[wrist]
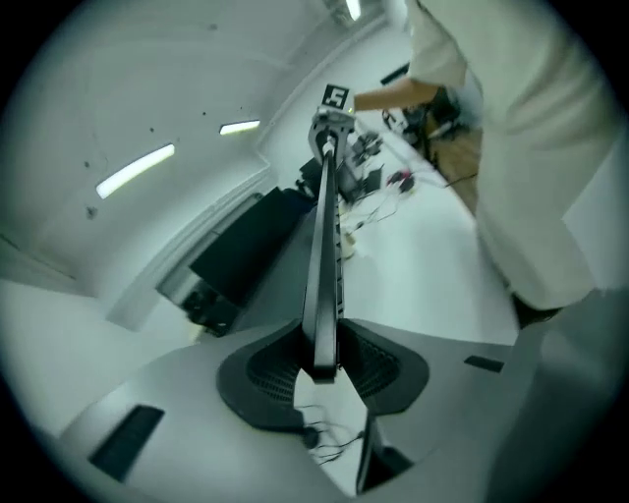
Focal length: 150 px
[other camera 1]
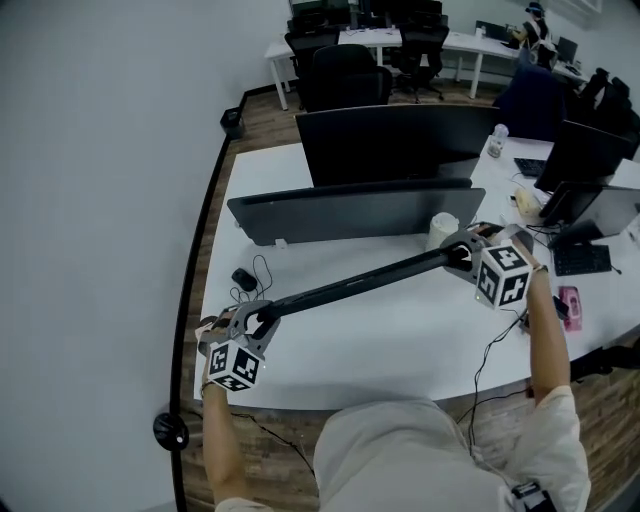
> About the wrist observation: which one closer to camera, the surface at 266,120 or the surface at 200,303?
surface at 200,303
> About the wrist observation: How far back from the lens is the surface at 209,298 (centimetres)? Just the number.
183
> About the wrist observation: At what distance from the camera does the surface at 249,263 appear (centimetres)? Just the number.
56
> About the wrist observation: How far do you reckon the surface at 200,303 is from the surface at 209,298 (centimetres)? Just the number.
20
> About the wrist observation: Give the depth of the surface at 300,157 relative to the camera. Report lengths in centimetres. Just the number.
381
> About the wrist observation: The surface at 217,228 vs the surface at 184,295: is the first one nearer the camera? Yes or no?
no
